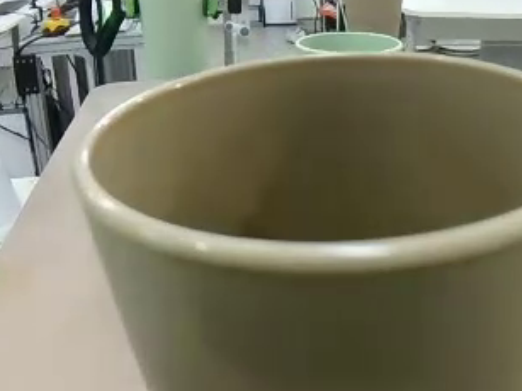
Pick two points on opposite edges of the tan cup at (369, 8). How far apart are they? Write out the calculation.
Real span ≈ 8.4 cm
Opposite edges: (344, 6), (402, 11)
Span in the image = √((402 - 344)² + (11 - 6)²) = 58 px
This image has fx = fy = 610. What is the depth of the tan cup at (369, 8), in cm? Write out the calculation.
Depth = focal length × real span / span in the image = 610 × 8.4 / 58 = 88.3 cm
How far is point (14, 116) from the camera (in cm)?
237.4
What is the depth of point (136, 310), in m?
0.07
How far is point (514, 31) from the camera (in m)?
1.76
